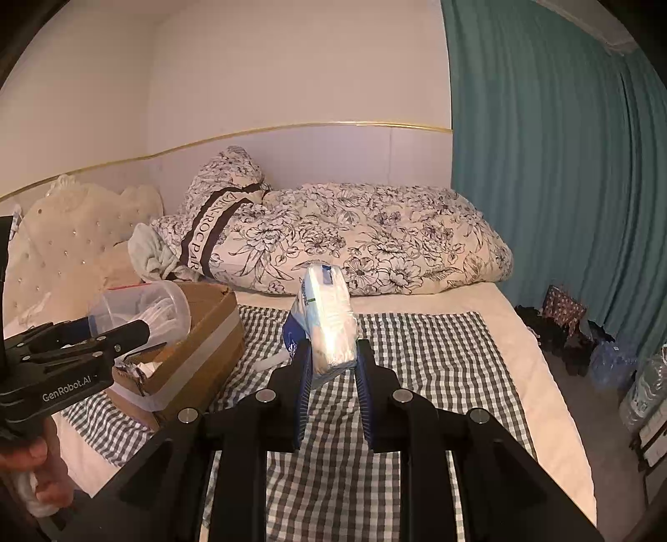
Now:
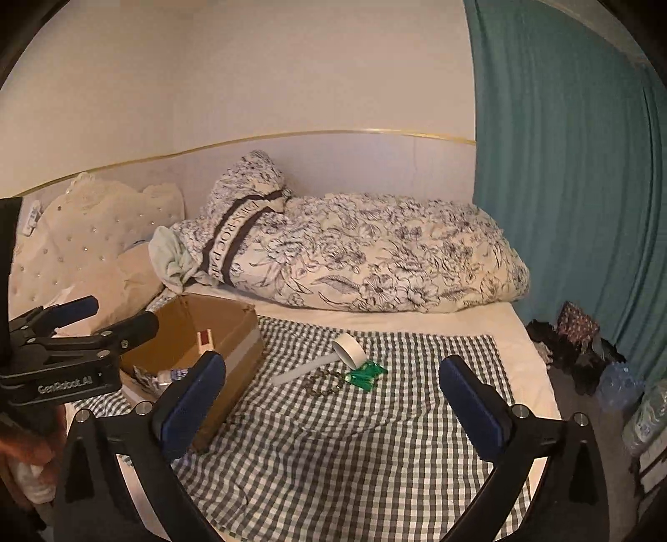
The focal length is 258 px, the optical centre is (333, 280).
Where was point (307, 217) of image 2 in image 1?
[285, 206]
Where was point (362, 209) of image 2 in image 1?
[340, 197]
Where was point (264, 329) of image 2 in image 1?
[245, 318]
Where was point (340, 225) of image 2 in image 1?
[319, 212]
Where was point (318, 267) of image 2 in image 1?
[298, 252]
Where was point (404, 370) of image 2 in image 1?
[391, 349]
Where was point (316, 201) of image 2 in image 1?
[293, 192]
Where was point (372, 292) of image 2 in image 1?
[353, 275]
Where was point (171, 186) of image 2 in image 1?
[149, 187]
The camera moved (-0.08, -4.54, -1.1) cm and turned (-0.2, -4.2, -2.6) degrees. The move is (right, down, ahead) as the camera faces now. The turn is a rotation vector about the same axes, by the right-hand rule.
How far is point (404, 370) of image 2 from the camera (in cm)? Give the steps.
Match in image 1: (391, 349)
Lens distortion: too large to triangulate
Depth ≈ 51.7 cm
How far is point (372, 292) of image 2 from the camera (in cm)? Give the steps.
Match in image 1: (353, 275)
Lens distortion: small
Corrected for the turn = (353, 275) rotated by (0.2, 4.2, 2.6) degrees = (372, 275)
Disparity in y = 275 - 292 = -17 px
Pixels from centre = 275 - 280 = -5 px
Depth = (focal length * move down - pixels from centre * move ahead) / disparity = (258 * (-4.54) - (-5) * (-1.1)) / (-17) = (-1171.32 - 5.5) / (-17) = -1176.82 / (-17) = 69.2 cm
